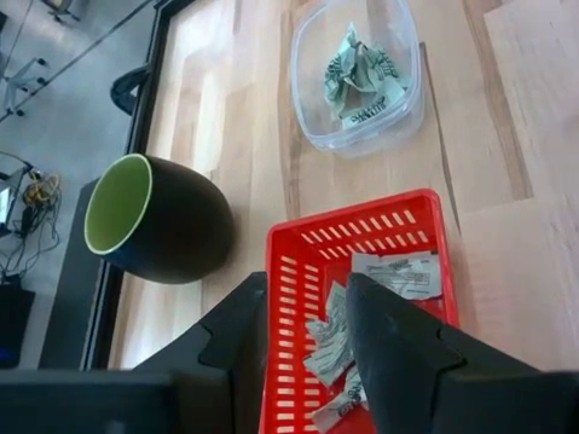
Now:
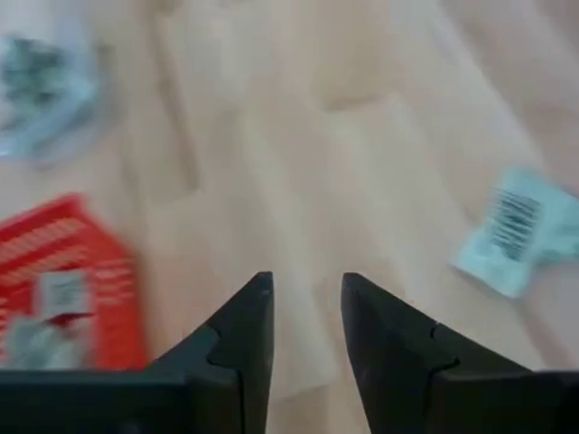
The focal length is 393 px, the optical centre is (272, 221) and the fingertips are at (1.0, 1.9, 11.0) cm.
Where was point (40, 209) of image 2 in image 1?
[395, 199]
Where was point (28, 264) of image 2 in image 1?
[355, 243]
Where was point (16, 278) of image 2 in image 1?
[338, 253]
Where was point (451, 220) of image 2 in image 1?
out of view
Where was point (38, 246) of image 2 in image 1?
[374, 229]
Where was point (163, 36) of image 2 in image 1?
[484, 32]
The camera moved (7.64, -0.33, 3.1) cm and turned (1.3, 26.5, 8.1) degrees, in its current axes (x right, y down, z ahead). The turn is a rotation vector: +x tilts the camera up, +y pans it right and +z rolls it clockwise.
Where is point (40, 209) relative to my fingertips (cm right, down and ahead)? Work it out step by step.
Same point in image 1: (395, 199)
Lens distortion: small
Corrected for the turn = (395, 199) rotated by (-1.3, -26.5, -8.1) degrees = (206, 205)
Disparity in x = 206 − 40 = 166 px
Pixels from centre = 206 − 272 = -66 px
Depth = (focal length × move right − pixels from centre × move ahead) / disparity = (393 × 7.64 − (-66) × 3.1) / 166 = (3002.52 − (-204.6)) / 166 = 3207.12 / 166 = 19.3 cm
Right of the camera = (x − centre x) × depth / focal length = (40 − 272) × 19.3 / 393 = -11.4 cm
Down from the camera = (y − centre y) × depth / focal length = (209 − 221) × 19.3 / 393 = -0.6 cm
From the fingertips = (right, down, depth) − fingertips = (-11.4, -0.6, 19.3) − (1.0, 1.9, 11.0) = (-12.4, -2.5, 8.3) cm
Between the fingers? no
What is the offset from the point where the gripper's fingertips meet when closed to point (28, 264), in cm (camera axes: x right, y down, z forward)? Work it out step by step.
Same point in image 1: (355, 243)
Lens distortion: small
Corrected for the turn = (355, 243) rotated by (-1.3, -26.5, -8.1) degrees = (173, 253)
Disparity in x = 173 − 28 = 145 px
Pixels from centre = 173 − 272 = -99 px
Depth = (focal length × move right − pixels from centre × move ahead) / disparity = (393 × 7.64 − (-99) × 3.1) / 145 = (3002.52 − (-306.9)) / 145 = 3309.42 / 145 = 22.8 cm
Right of the camera = (x − centre x) × depth / focal length = (28 − 272) × 22.8 / 393 = -14.2 cm
Down from the camera = (y − centre y) × depth / focal length = (264 − 221) × 22.8 / 393 = 2.5 cm
From the fingertips = (right, down, depth) − fingertips = (-14.2, 2.5, 22.8) − (1.0, 1.9, 11.0) = (-15.2, 0.6, 11.8) cm
Between the fingers? no
